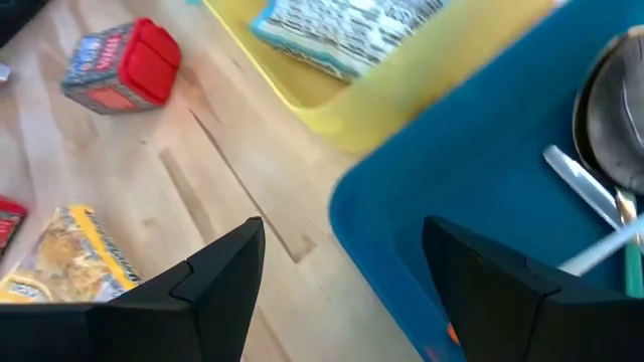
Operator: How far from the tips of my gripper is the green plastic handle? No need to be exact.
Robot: 12 cm from the fingertips.
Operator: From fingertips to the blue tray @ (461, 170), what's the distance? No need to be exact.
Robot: 9 cm, roughly.
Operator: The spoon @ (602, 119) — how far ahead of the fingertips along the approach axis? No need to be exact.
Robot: The spoon @ (602, 119): 4 cm.
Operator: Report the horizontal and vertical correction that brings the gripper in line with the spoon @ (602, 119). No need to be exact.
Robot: Needs 11 cm to the right and 3 cm up to point at the spoon @ (602, 119).
